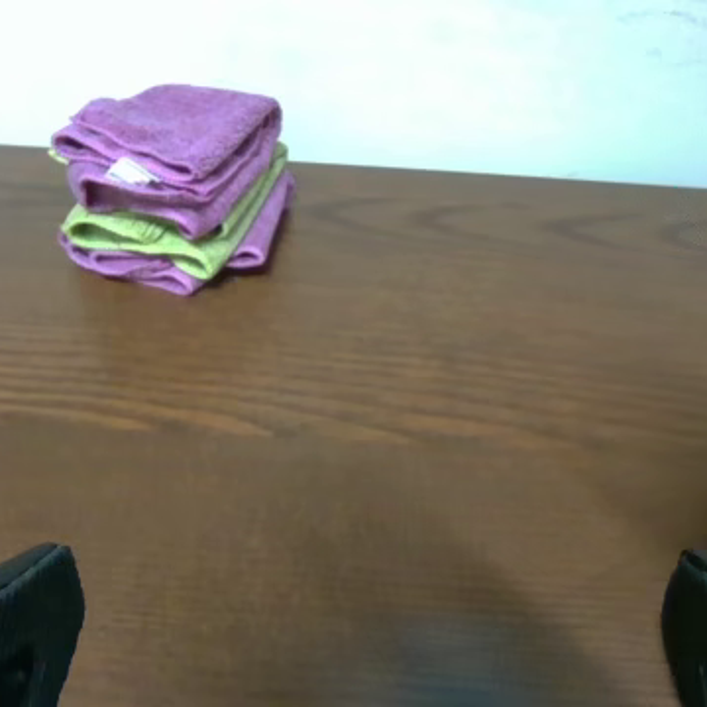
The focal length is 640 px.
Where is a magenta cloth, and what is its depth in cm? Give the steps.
Position in the image: (195, 130)
Opposite edges: (54, 136), (260, 172)
Size in the image = √((260 − 54)² + (172 − 136)²) = 209 px
Physical size ≈ 12.6 cm
Distance = focal length × physical size ÷ size in the image = 640 × 12.6 ÷ 209 = 38.6 cm
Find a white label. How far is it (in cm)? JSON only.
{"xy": [124, 173], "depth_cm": 35.6}
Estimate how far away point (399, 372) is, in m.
0.37
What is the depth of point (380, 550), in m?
0.28
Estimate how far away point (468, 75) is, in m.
0.56
